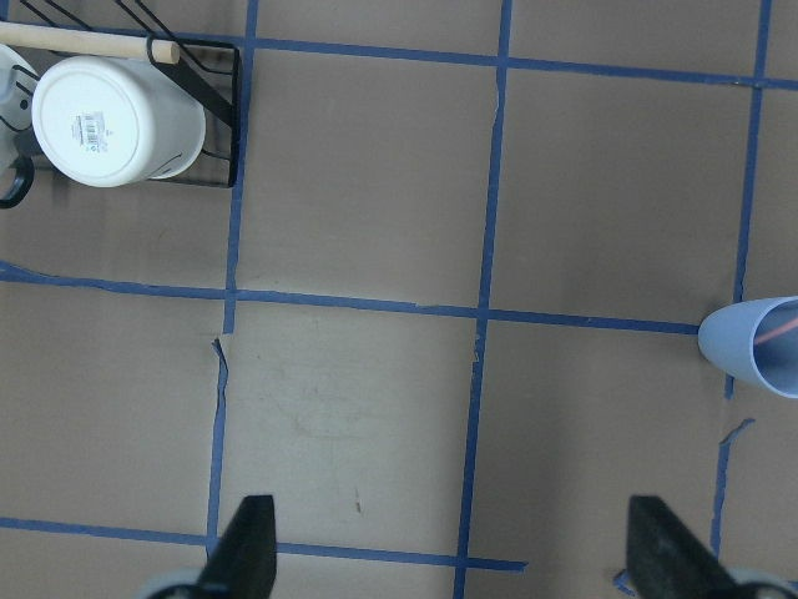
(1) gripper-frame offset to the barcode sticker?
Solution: 22.8 centimetres to the left, then 15.1 centimetres up, then 25.1 centimetres forward
